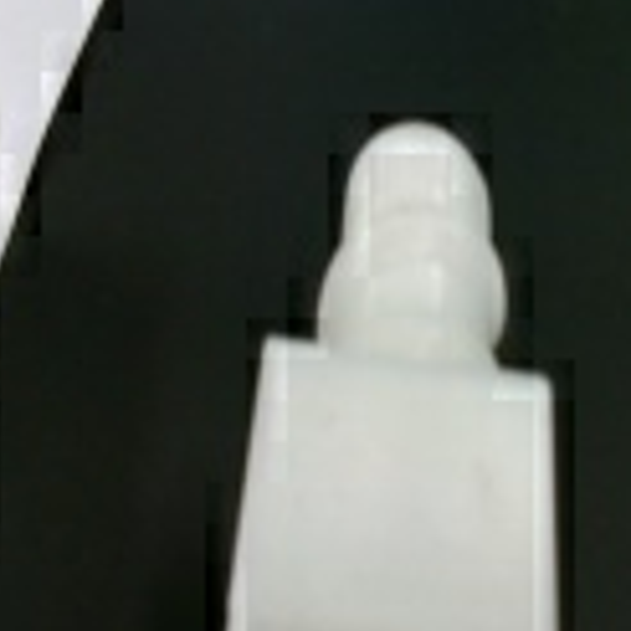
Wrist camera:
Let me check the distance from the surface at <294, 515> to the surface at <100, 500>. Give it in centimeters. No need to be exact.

Approx. 5 cm.

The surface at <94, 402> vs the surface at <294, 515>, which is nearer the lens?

The surface at <294, 515>.

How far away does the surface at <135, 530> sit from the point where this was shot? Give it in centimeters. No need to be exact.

Approx. 11 cm.

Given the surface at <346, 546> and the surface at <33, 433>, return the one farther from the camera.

The surface at <33, 433>.

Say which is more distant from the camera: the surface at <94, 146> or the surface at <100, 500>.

The surface at <94, 146>.

